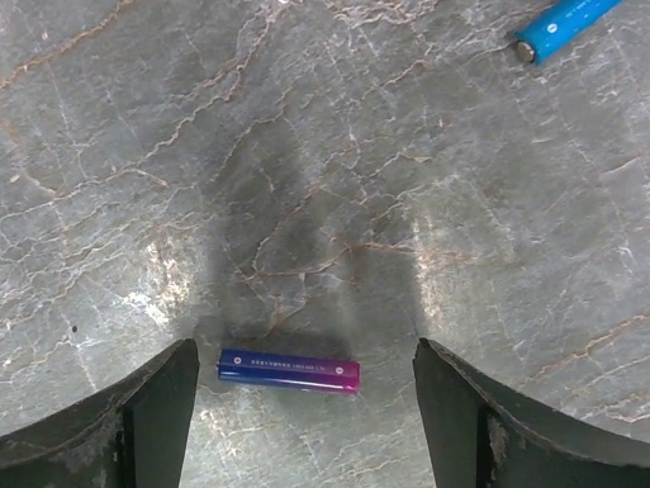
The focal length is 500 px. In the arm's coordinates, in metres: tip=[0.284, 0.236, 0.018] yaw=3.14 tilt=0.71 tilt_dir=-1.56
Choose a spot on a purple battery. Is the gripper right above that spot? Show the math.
Purple battery: at (245, 368)
Going straight down, the gripper lands at: (304, 348)
Gap right in the image ~ -0.018 m
Gap up in the image ~ -0.005 m
Image right, in the arm's axes = (cos(yaw), sin(yaw)) = (cos(3.14), sin(3.14)) = (-1.000, 0.002)
Image up, in the arm's axes = (-sin(yaw), cos(yaw)) = (-0.002, -1.000)
Move = gap right * image right + gap up * image up = -0.018 * (-1.000, 0.002) + (-0.005) * (-0.002, -1.000) = (0.018, 0.005) m
New position = tip + move = (0.284, 0.236) + (0.018, 0.005) = (0.302, 0.241) m
Length of the move = sqrt(0.018**2 + 0.005**2) = 0.019 m
Lined up (within 0.02 m)? 0.019 < 0.02, so yes
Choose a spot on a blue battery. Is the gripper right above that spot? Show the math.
Blue battery: at (540, 36)
Going straight down, the gripper lands at: (304, 348)
Gap right in the image ~ 0.064 m
Gap up in the image ~ 0.088 m
Image right, in the arm's axes = (cos(yaw), sin(yaw)) = (cos(3.14), sin(3.14)) = (-1.000, 0.002)
Image up, in the arm's axes = (-sin(yaw), cos(yaw)) = (-0.002, -1.000)
Move = gap right * image right + gap up * image up = 0.064 * (-1.000, 0.002) + 0.088 * (-0.002, -1.000) = (-0.064, -0.088) m
New position = tip + move = (0.284, 0.236) + (-0.064, -0.088) = (0.220, 0.148) m
Length of the move = sqrt((-0.064)**2 + (-0.088)**2) = 0.109 m
Lined up (within 0.02 m)? 0.109 >= 0.02, so no
